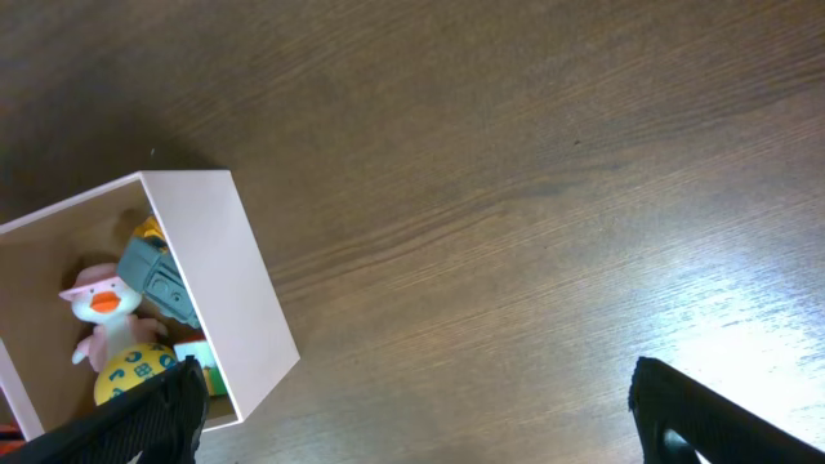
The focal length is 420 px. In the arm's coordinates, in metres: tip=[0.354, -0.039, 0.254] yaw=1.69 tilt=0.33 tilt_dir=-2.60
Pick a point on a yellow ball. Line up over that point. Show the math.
Yellow ball: at (145, 360)
Where the gripper would land: (453, 233)
Gap right in the image ~ -0.243 m
Gap up in the image ~ -0.100 m
Image right, in the arm's axes = (cos(yaw), sin(yaw)) = (cos(1.69), sin(1.69)) = (-0.119, 0.993)
Image up, in the arm's axes = (-sin(yaw), cos(yaw)) = (-0.993, -0.119)
Move = gap right * image right + gap up * image up = -0.243 * (-0.119, 0.993) + (-0.100) * (-0.993, -0.119) = (0.128, -0.229) m
New position = tip + move = (0.354, -0.039) + (0.128, -0.229) = (0.482, -0.268) m
Distance to move = sqrt(0.128**2 + (-0.229)**2) = 0.262 m
Already lined up (within 0.02 m)? 0.262 >= 0.02, so no
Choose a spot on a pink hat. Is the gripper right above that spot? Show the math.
Pink hat: at (98, 272)
Where the gripper would land: (453, 233)
Gap right in the image ~ -0.311 m
Gap up in the image ~ -0.037 m
Image right, in the arm's axes = (cos(yaw), sin(yaw)) = (cos(1.69), sin(1.69)) = (-0.119, 0.993)
Image up, in the arm's axes = (-sin(yaw), cos(yaw)) = (-0.993, -0.119)
Move = gap right * image right + gap up * image up = -0.311 * (-0.119, 0.993) + (-0.037) * (-0.993, -0.119) = (0.074, -0.304) m
New position = tip + move = (0.354, -0.039) + (0.074, -0.304) = (0.428, -0.343) m
Distance to move = sqrt(0.074**2 + (-0.304)**2) = 0.313 m
Lined up (within 0.02 m)? 0.313 >= 0.02, so no
